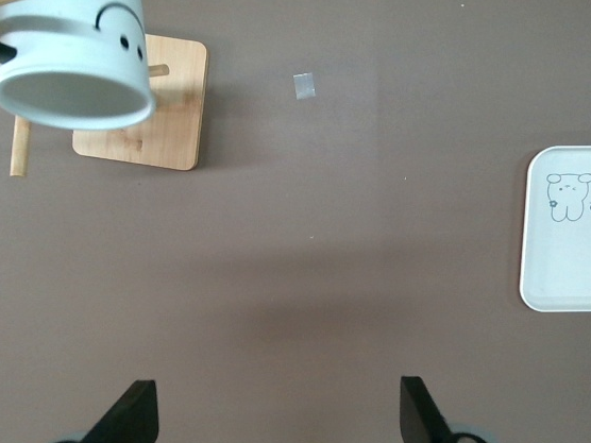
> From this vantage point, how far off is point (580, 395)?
approx. 22.0 inches
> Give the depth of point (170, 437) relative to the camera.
approx. 23.4 inches
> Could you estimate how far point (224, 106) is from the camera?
approx. 20.9 inches
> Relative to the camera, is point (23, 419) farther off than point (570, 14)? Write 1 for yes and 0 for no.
1
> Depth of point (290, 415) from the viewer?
approx. 22.9 inches
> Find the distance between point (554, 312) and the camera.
approx. 21.5 inches
